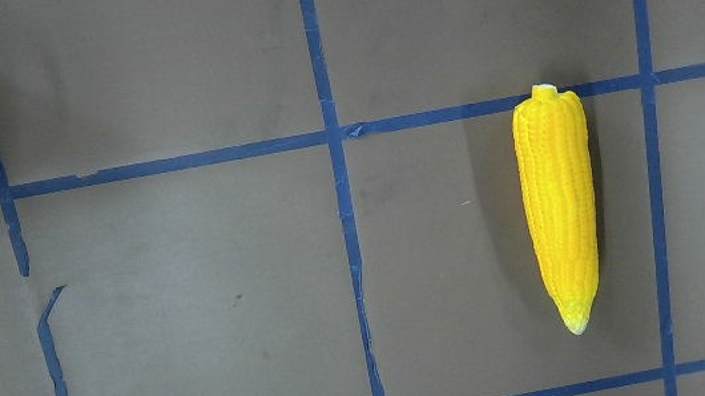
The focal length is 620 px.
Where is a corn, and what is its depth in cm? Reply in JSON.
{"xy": [550, 122], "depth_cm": 42.1}
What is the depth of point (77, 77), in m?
0.443
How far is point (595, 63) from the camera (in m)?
0.460
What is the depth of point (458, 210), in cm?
47.7
